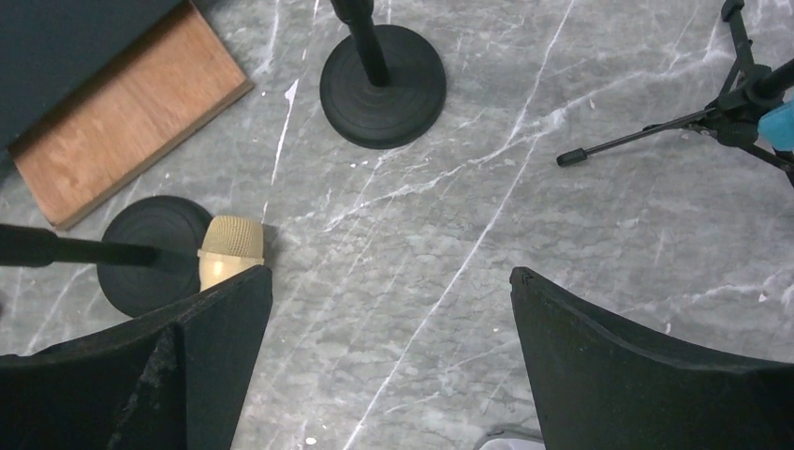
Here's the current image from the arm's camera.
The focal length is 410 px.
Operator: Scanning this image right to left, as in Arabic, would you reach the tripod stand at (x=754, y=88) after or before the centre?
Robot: before
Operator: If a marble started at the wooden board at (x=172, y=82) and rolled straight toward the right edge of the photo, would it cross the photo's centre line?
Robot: yes
